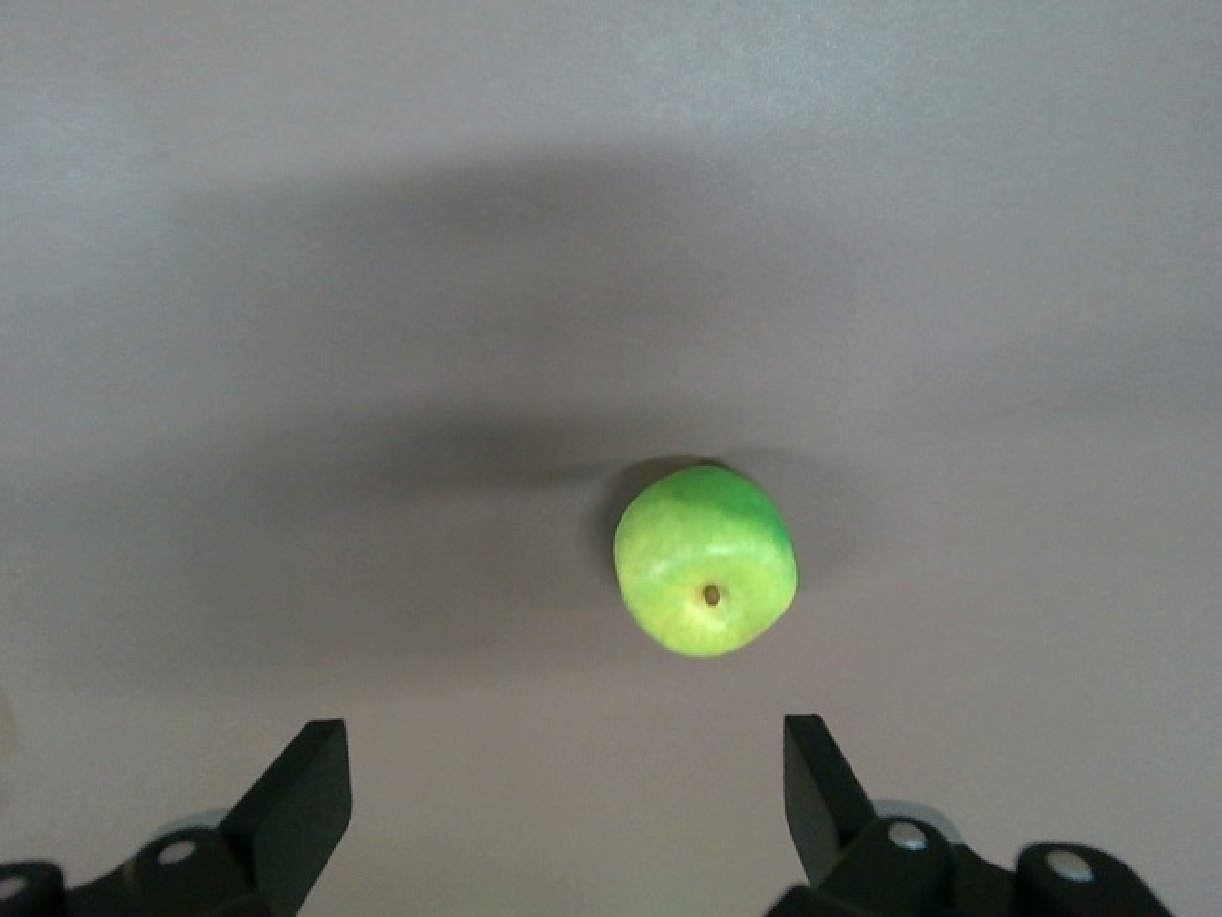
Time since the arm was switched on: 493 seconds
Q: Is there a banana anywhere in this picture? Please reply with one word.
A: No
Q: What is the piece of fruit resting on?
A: A plain grey surface.
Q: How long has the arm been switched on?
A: The arm has been switched on for 493 seconds.
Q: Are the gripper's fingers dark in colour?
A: Yes, they're black.
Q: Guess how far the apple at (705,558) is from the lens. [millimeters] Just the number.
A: 308
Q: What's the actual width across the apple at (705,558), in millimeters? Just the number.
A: 77
